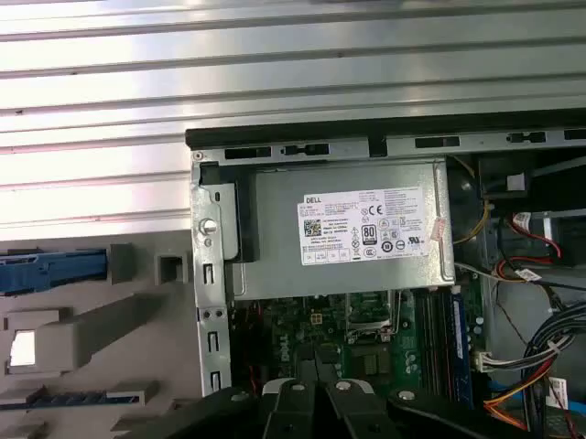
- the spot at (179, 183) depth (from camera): 37.9 centimeters
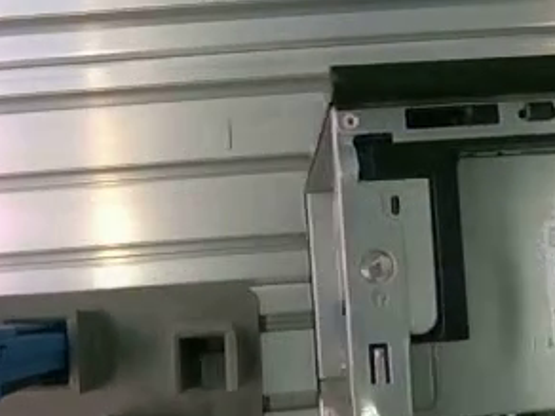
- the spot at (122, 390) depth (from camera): 36.4 centimeters
